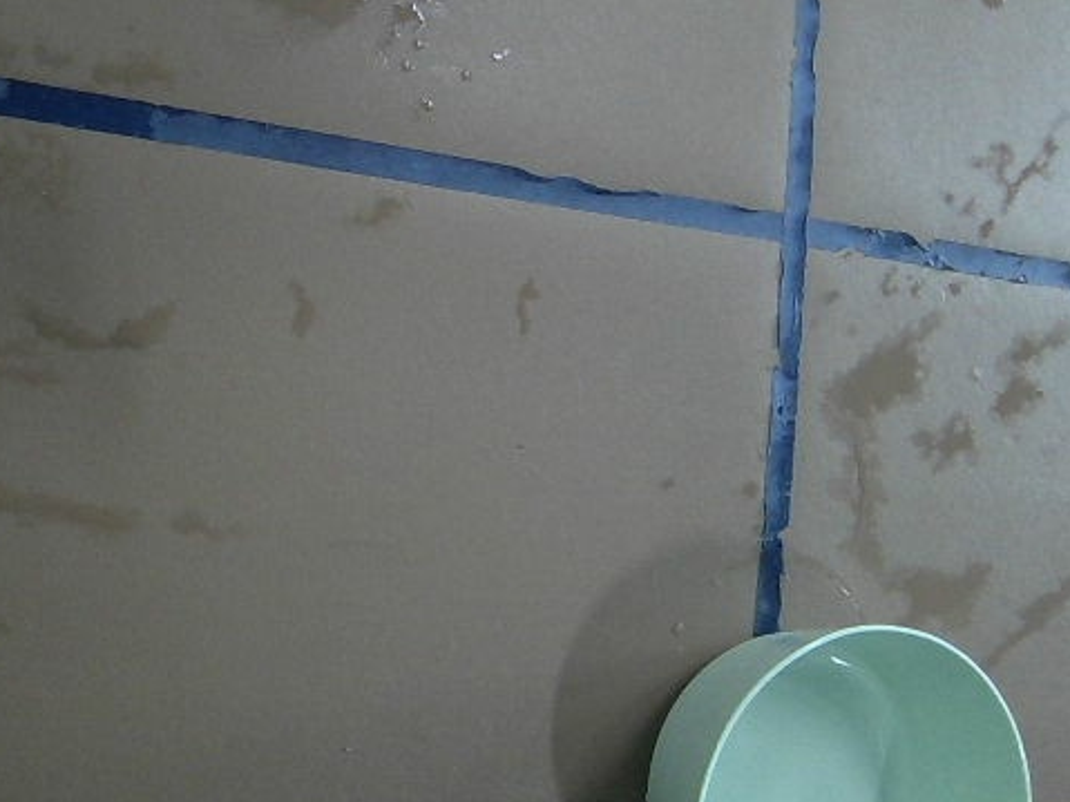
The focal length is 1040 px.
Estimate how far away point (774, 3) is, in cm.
34.8
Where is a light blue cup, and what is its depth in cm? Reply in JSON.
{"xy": [838, 780], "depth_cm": 34.2}
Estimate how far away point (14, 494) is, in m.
0.28
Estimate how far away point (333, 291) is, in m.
0.30
